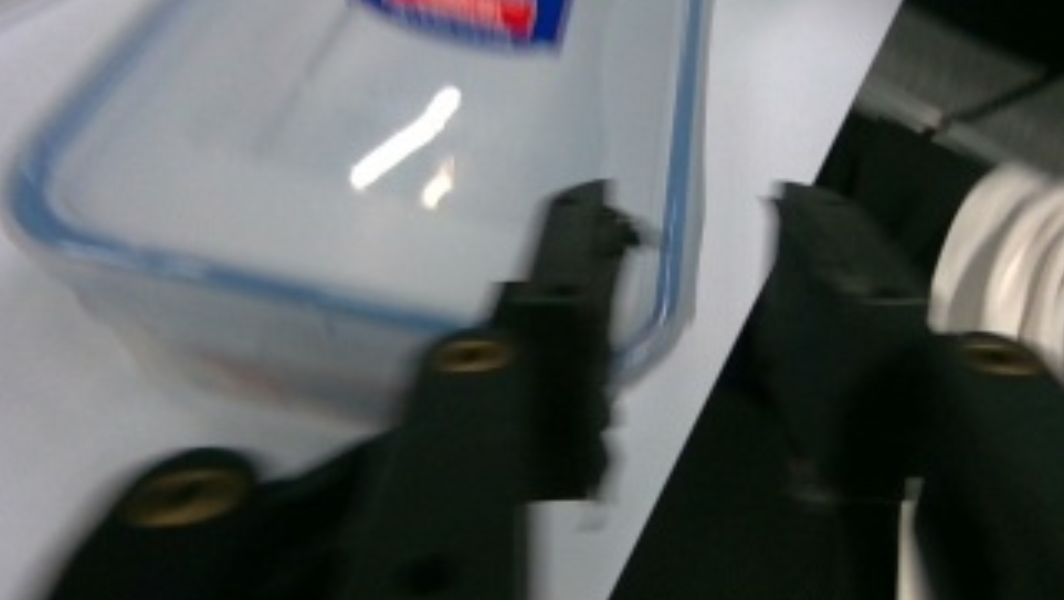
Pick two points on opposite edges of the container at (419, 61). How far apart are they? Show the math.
True size ≈ 12.7 cm
Edge pixels: (60, 109), (696, 130)
Apparent size = √((696 − 60)² + (130 − 109)²) = 636 px
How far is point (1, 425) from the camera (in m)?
0.158
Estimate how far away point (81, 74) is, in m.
0.218
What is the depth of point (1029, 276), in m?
0.286
